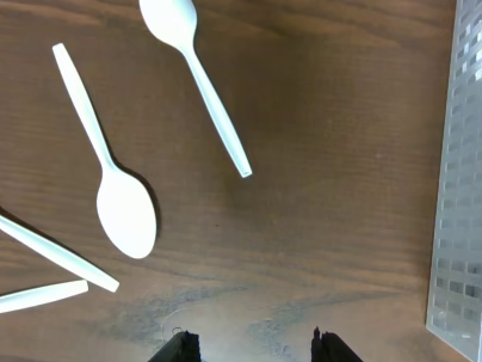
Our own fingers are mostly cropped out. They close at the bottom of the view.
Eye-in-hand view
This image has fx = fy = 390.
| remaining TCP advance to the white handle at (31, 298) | 6 inches. |
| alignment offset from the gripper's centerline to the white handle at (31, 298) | 6 inches to the left, 4 inches down. |
